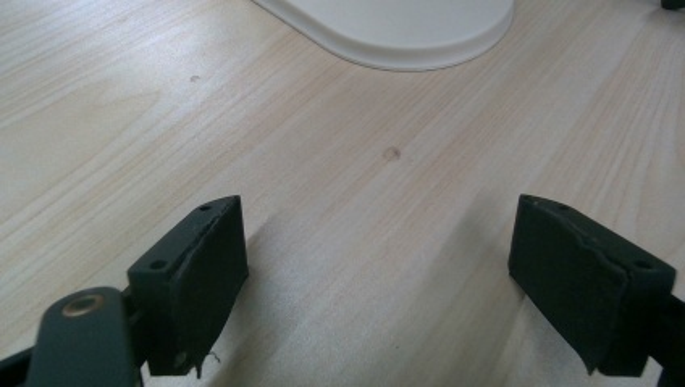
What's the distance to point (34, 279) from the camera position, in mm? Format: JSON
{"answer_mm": 104}
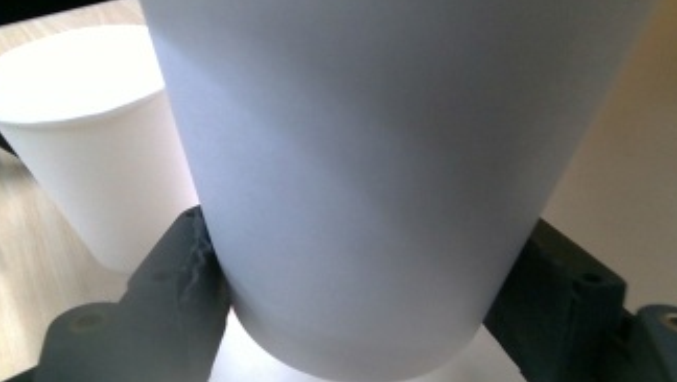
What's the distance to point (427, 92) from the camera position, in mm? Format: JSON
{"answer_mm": 42}
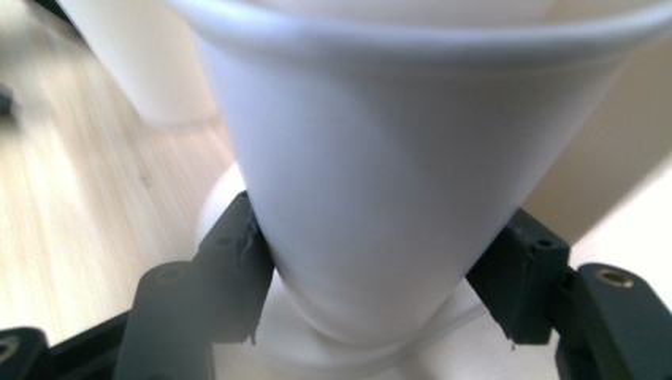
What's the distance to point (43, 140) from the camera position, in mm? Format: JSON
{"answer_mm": 173}
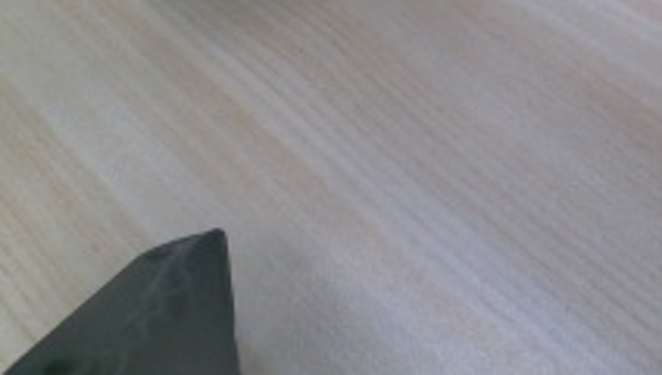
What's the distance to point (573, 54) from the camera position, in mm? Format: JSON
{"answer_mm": 130}
